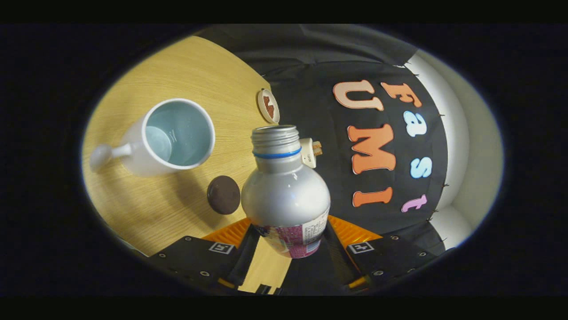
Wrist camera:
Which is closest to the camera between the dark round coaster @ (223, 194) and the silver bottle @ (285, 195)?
the silver bottle

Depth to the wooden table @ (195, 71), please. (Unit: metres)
about 0.179 m

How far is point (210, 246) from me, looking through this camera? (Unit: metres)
about 0.067 m

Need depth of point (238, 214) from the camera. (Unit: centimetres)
about 33.8 cm

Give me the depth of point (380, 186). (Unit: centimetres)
about 74.7 cm

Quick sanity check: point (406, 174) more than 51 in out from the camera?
no

